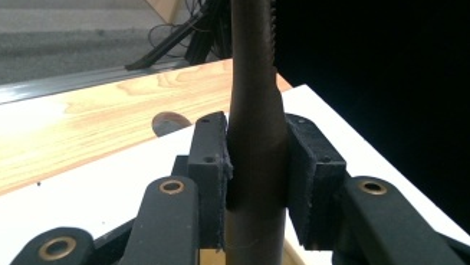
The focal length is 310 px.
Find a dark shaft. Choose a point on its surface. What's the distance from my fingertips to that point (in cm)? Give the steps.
Where the fingertips would meet: pixel (247, 141), depth ≈ 11.2 cm
Dark shaft: pixel (256, 134), depth ≈ 8.7 cm
Ahead = object depth − fingertip depth = 8.7 − 11.2 = -2.5 cm
Right of the fingertips ≈ 0.0 cm
Down from the fingertips ≈ -0.2 cm
Straight-line distance = √(ahead² + right² + down²) = √((-2.5)² + 0.0² + (-0.2)²) = 2.5 cm
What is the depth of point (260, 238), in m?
0.094
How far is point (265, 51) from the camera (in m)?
0.085
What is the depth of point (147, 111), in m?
0.352
